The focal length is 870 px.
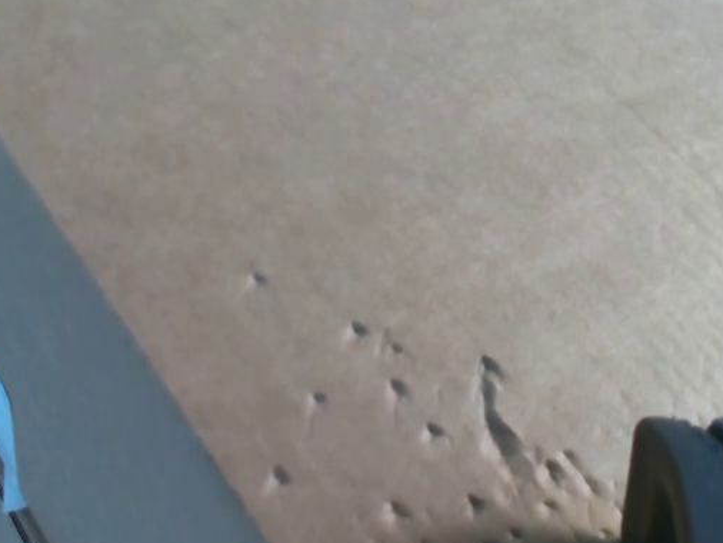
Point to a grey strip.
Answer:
(70,419)

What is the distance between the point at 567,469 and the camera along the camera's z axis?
0.134m

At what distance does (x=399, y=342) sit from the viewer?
0.142 meters

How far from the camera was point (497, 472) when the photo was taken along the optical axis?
13.3cm

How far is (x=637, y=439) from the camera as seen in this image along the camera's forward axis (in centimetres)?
11.4

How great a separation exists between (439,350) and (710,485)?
0.055 metres

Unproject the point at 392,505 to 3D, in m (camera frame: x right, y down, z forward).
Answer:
(0.005, 0.034, 0.127)

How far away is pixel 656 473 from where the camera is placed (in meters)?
0.103

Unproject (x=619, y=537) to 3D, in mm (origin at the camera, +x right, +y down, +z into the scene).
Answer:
(35, 36, 118)

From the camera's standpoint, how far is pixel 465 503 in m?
0.130

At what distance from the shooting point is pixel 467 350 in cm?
14.4

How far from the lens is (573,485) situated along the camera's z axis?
0.435 feet
